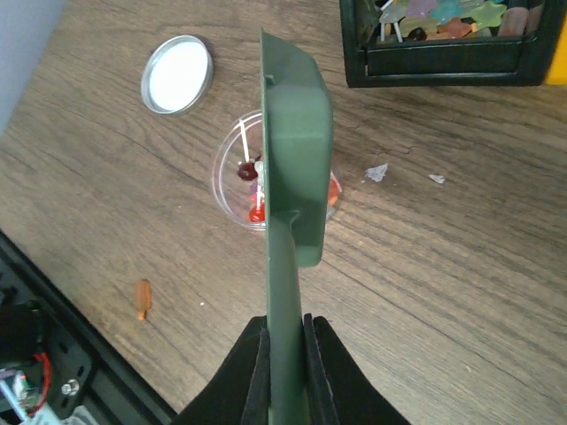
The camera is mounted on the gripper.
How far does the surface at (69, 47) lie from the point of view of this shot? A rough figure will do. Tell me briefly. It's 0.45 metres away.
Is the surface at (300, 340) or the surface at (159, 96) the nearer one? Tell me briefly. The surface at (300, 340) is nearer.
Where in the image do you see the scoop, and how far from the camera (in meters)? (297, 133), 0.11 metres
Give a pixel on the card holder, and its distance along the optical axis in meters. The camera can't see the card holder from here.
